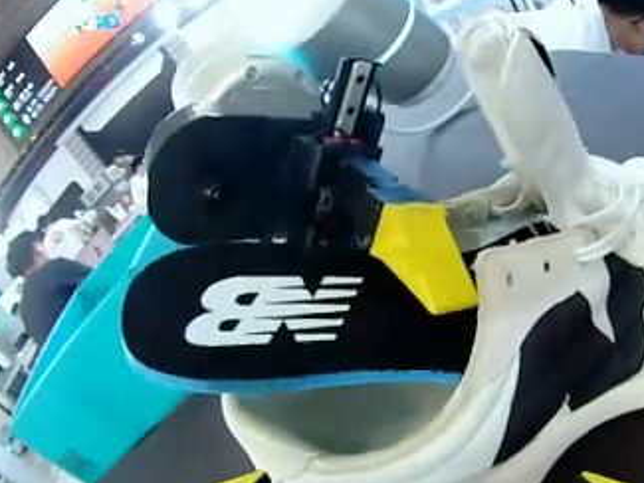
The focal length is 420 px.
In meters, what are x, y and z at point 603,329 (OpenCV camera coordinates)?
(0.099, 0.029, 0.123)

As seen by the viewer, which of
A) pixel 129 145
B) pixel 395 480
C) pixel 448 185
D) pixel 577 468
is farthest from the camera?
pixel 129 145

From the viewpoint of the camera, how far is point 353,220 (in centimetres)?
16.3

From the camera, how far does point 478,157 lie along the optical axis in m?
0.424

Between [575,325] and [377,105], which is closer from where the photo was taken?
[575,325]

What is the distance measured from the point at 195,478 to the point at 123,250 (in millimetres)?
501

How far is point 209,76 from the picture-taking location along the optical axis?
0.906 ft

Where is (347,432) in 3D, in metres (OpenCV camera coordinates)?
(0.007, 0.068, 0.140)

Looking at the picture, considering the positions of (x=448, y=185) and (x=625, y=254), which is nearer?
(x=625, y=254)

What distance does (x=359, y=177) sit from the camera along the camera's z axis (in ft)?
0.542

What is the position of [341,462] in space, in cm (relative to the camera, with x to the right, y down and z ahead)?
(0.4, 7.2, 12.4)

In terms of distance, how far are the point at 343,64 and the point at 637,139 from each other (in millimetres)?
290

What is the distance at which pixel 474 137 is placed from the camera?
0.469 metres

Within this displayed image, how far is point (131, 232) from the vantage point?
0.698 m

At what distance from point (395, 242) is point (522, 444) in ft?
0.283

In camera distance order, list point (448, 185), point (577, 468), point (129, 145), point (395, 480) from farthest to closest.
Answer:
point (129, 145), point (448, 185), point (577, 468), point (395, 480)

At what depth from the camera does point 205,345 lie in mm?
109

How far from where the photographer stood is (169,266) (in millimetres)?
132

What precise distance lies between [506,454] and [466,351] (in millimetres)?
43

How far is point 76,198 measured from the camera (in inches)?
235.02

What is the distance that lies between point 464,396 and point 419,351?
0.020m

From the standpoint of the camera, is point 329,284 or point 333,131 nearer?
point 329,284

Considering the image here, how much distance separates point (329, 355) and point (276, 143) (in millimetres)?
115
